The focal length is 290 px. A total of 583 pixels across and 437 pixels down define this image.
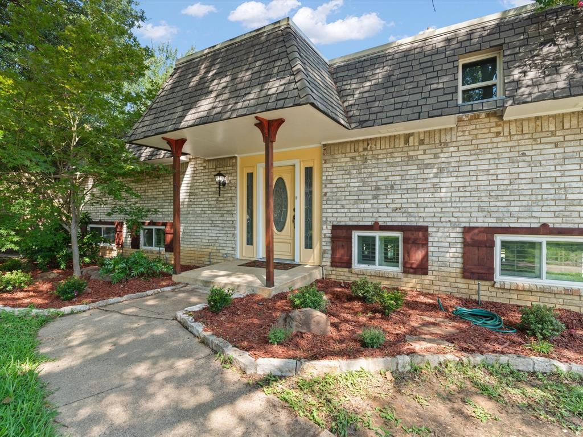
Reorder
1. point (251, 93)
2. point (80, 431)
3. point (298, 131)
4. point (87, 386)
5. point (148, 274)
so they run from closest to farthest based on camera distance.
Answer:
point (80, 431) → point (87, 386) → point (251, 93) → point (298, 131) → point (148, 274)

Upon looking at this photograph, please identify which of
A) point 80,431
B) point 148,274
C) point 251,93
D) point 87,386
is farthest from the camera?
point 148,274

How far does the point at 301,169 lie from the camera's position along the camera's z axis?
6613 millimetres

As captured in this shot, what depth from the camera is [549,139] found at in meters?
4.36

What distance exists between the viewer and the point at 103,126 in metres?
6.31

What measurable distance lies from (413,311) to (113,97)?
703cm

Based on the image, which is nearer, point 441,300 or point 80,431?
point 80,431

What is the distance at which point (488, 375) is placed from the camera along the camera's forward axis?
2.76 meters

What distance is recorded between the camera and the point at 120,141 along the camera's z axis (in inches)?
248

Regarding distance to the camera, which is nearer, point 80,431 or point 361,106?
point 80,431

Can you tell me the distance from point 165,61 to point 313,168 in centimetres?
1867

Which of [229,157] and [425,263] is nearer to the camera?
[425,263]

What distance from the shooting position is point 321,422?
2088mm

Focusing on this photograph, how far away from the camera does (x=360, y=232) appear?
19.1 ft

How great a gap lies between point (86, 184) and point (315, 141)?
5536mm

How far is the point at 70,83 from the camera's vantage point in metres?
5.05

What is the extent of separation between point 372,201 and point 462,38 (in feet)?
10.1

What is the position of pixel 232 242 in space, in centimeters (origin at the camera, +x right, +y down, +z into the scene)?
(-152, 61, 742)

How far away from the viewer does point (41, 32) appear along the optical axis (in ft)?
24.4

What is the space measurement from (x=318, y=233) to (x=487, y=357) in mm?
3876

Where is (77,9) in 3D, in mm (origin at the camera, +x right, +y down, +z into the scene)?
(-6680, -6537, 9008)

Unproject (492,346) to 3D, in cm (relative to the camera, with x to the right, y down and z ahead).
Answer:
(221, 141, 316)

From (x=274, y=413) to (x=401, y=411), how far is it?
99 cm
